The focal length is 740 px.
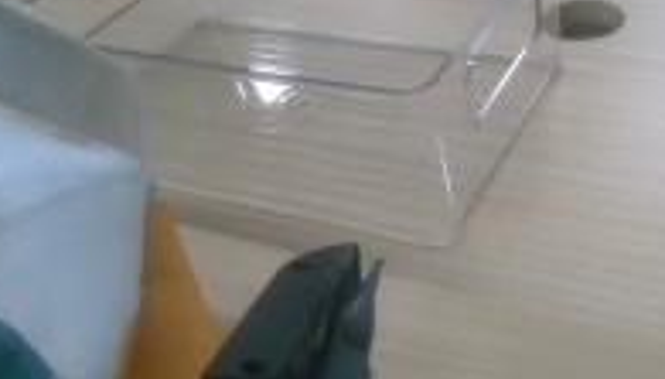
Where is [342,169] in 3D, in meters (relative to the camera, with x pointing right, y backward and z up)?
(0.007, -0.375, 0.010)

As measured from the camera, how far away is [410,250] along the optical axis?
32.0 cm

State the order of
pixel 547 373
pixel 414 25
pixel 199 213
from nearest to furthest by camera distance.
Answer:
1. pixel 547 373
2. pixel 199 213
3. pixel 414 25

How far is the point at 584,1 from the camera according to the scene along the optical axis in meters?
0.440

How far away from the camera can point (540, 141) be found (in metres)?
0.352

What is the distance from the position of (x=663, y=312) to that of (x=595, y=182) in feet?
0.258

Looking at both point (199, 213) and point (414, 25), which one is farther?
point (414, 25)

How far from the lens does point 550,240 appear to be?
302 millimetres

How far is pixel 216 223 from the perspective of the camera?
36.8cm

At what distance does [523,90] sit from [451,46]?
6.7 centimetres

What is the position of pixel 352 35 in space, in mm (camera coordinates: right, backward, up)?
(15, -471, 94)

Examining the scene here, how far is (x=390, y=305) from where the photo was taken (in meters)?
0.300

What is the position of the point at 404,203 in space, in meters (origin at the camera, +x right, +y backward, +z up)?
(0.034, -0.345, -0.006)

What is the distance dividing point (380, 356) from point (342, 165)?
122 millimetres

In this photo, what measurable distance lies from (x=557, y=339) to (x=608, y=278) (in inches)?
1.43

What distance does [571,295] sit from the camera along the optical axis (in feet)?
0.910

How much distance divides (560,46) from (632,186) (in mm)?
125

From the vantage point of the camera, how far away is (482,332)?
277mm

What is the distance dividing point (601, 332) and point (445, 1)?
10.53 inches

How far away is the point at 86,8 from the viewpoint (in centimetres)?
46.3

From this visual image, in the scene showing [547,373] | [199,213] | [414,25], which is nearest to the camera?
[547,373]

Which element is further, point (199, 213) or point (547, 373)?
point (199, 213)
